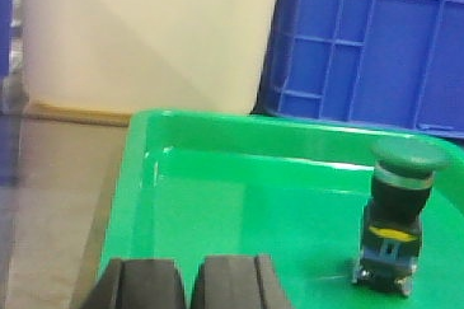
**Give the true size of the green button at x=398, y=219 along its longest axis.
(A) 1.3 cm (B) 8.0 cm (C) 4.3 cm (D) 2.3 cm**
B

**For the green button at x=398, y=219 and the green tray at x=240, y=244, which is farther from the camera?
(A) the green button (B) the green tray**
B

